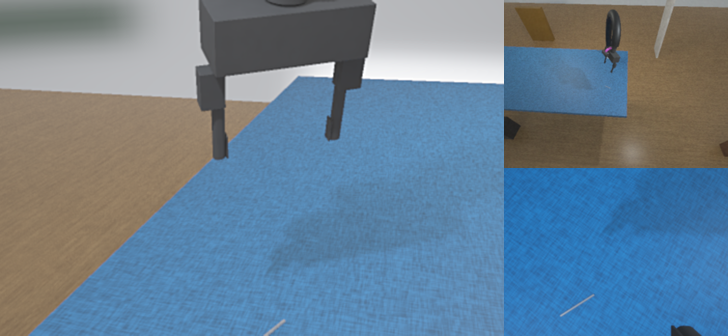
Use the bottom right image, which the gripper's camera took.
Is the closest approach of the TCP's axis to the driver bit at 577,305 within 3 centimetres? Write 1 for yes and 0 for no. 0
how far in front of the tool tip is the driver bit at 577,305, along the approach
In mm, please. 234 millimetres
